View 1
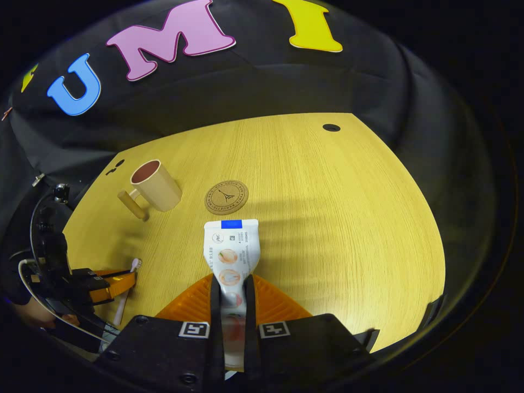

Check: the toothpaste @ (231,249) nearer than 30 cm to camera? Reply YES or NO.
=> YES
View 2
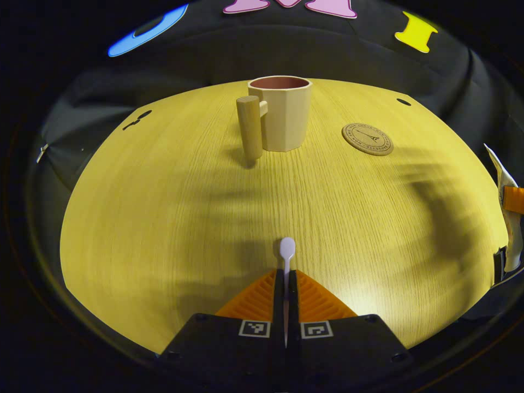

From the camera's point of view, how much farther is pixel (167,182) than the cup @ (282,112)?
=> It's 4.8 cm farther away.
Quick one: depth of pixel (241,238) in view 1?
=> Looks like 13.3 cm.
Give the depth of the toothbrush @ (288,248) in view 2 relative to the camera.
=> It's about 15.1 cm away.
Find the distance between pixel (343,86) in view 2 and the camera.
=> About 39.1 cm.
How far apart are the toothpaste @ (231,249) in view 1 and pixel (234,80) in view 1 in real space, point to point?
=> 54.8 cm or so.
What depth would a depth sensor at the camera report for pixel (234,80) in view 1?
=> It's 43.1 cm away.
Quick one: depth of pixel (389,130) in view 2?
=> Pixel (389,130) in view 2 sits about 25.2 cm away.
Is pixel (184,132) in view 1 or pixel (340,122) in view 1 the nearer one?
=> Closer: pixel (340,122) in view 1
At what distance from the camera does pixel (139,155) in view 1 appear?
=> Depth: 56.6 cm.
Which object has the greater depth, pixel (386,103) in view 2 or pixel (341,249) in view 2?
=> That would be pixel (386,103) in view 2.
